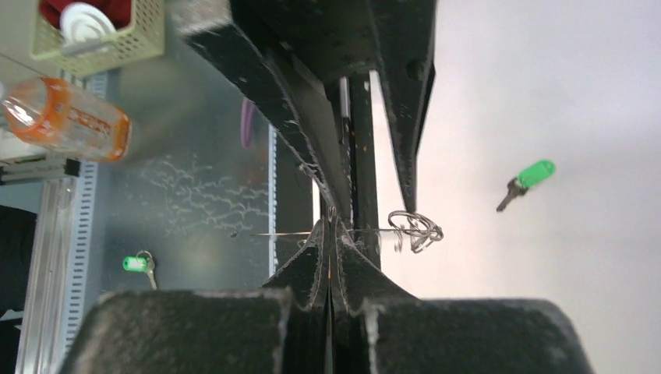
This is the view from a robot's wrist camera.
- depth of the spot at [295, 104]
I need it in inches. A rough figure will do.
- 5 inches
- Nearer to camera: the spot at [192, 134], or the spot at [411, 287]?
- The spot at [411, 287]
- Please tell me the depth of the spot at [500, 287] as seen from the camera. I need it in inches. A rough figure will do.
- 17 inches
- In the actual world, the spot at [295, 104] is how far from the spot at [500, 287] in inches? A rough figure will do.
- 16 inches
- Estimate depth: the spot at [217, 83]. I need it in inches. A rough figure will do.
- 23 inches
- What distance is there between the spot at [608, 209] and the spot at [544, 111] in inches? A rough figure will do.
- 6 inches
